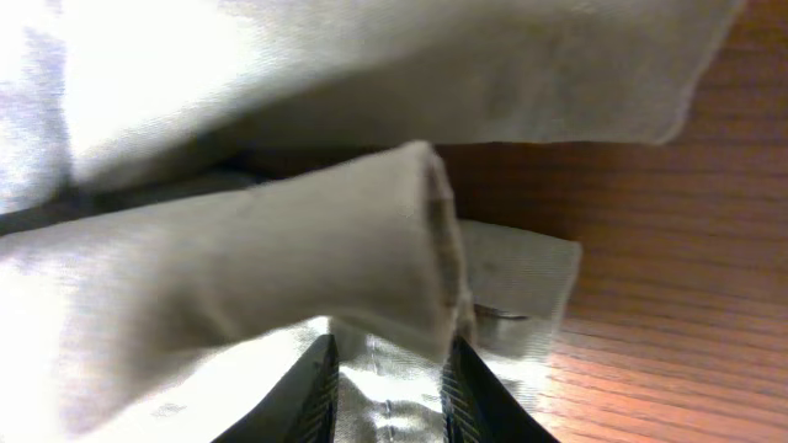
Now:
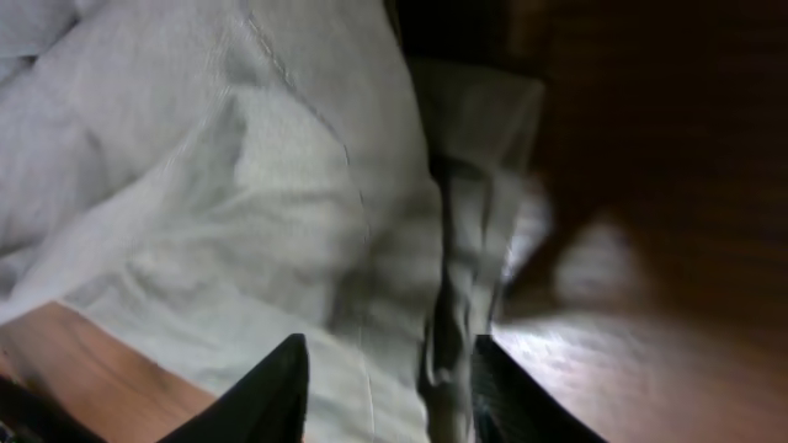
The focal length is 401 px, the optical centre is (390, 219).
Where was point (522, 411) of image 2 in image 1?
on the gripper
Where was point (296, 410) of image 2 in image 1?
on the gripper
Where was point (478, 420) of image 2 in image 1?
on the gripper
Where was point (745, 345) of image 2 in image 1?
out of view
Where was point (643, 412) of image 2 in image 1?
out of view
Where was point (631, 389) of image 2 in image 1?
out of view
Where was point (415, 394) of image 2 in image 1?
out of view
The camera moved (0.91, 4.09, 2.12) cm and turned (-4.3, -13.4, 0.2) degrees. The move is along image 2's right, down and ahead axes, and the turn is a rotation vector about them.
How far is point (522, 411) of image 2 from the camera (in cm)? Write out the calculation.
Match in image 1: it moves with the camera, so can't triangulate
Depth by eye ≈ 6.1 cm
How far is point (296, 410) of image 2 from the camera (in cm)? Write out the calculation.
Match in image 1: it moves with the camera, so can't triangulate
Depth by eye ≈ 8.3 cm
